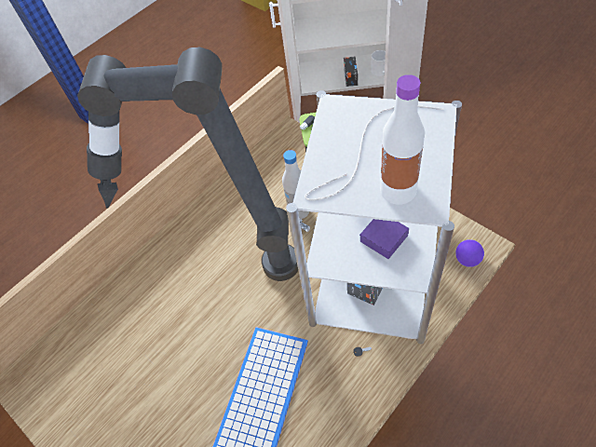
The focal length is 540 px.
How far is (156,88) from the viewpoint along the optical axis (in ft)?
2.918

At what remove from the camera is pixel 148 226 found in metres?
1.443

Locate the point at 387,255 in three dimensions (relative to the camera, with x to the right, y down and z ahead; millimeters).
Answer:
(180, 64, 1083)

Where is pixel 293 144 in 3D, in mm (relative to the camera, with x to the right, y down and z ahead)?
(-13, -236, 1617)

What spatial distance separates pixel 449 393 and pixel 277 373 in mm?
957

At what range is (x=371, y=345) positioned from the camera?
1248mm

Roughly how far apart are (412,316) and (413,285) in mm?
242

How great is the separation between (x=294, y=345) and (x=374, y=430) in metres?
0.253

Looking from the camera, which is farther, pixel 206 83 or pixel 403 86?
pixel 206 83

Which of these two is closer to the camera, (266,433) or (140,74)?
(140,74)

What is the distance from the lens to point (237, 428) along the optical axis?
1.157 meters

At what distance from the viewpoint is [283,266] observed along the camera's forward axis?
4.411 feet

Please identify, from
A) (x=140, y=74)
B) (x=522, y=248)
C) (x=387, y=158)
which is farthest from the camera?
(x=522, y=248)

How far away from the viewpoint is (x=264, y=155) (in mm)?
1603

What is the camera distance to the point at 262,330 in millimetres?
1281

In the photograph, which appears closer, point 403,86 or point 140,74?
point 403,86

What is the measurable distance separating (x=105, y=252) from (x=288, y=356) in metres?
0.534

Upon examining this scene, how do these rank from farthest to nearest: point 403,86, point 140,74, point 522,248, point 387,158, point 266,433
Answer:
1. point 522,248
2. point 266,433
3. point 140,74
4. point 387,158
5. point 403,86

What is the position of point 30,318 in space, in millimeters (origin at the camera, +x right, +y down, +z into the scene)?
(-635, 224, 1281)

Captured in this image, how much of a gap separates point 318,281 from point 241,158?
0.463m

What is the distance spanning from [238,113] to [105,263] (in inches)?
21.01

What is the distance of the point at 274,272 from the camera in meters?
1.341

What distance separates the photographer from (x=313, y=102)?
2.802 m
